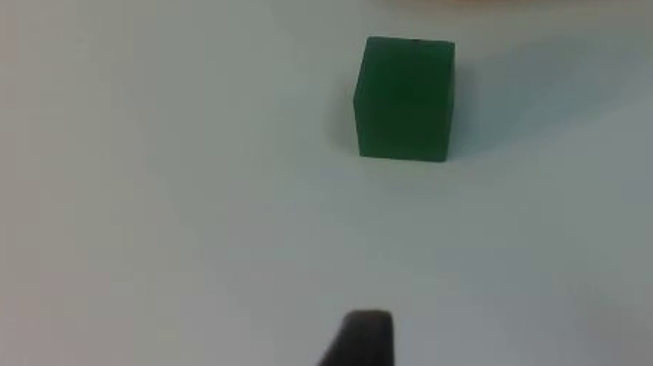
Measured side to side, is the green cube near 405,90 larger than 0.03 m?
Yes

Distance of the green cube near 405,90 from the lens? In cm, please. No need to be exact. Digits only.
47

